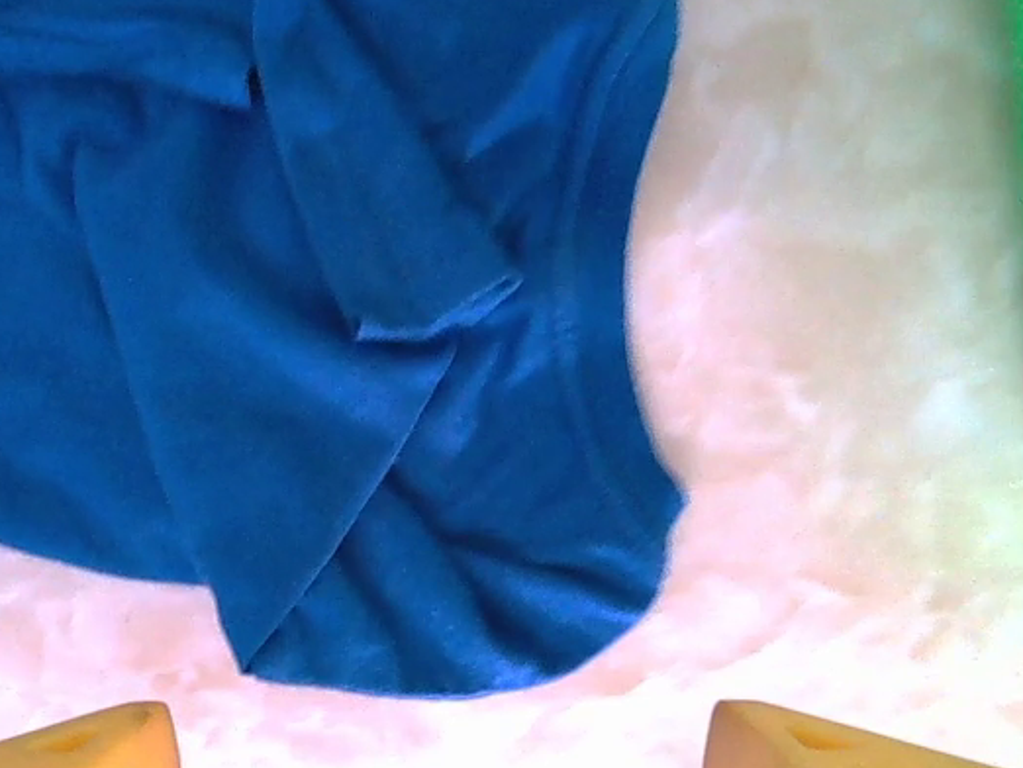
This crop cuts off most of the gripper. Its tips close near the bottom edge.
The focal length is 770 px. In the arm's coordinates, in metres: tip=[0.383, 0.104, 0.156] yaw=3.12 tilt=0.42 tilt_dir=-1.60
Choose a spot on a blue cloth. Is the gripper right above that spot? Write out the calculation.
Blue cloth: at (216, 275)
Spot straight below the gripper: (435, 555)
Offset right in the image ≈ -0.064 m
Offset up in the image ≈ 0.083 m
Image right, in the arm's axes = (cos(yaw), sin(yaw)) = (cos(3.12), sin(3.12)) = (-1.000, 0.022)
Image up, in the arm's axes = (-sin(yaw), cos(yaw)) = (-0.022, -1.000)
Move = offset right * image right + offset up * image up = -0.064 * (-1.000, 0.022) + 0.083 * (-0.022, -1.000) = (0.062, -0.084) m
New position = tip + move = (0.383, 0.104) + (0.062, -0.084) = (0.445, 0.020) m
Distance to move = sqrt(0.062^2 + (-0.084)^2) = 0.104 m
Lined up (within 0.02 m)? 0.104 >= 0.02, so no
